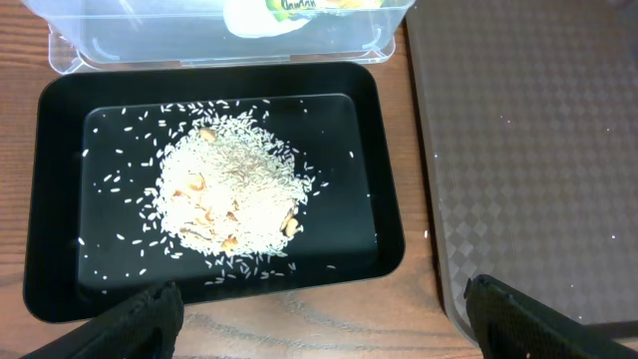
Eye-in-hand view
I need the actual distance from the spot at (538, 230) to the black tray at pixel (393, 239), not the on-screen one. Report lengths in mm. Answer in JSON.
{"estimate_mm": 158}
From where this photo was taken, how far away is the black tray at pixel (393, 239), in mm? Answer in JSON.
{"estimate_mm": 274}
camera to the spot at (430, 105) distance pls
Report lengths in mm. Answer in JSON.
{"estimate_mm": 333}
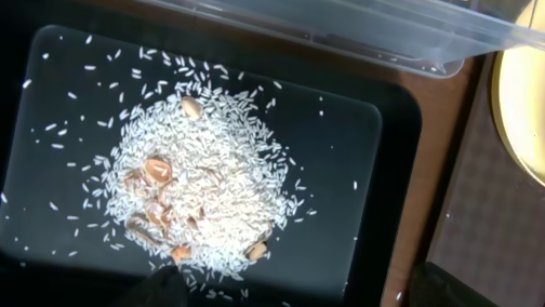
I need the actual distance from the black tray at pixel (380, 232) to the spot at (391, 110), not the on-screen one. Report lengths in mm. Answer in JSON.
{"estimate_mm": 91}
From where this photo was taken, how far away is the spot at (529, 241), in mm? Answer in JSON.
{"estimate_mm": 290}
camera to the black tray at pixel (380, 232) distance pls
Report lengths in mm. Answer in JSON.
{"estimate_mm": 253}
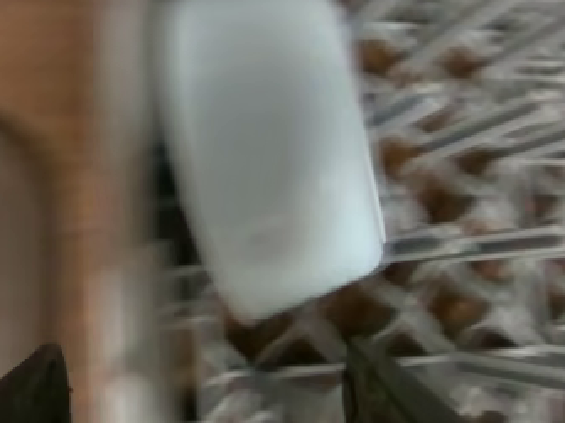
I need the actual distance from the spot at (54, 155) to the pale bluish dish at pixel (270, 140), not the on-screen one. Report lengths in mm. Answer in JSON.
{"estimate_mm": 123}
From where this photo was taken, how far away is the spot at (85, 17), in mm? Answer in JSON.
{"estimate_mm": 256}
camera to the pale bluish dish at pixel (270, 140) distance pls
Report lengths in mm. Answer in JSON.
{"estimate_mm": 170}
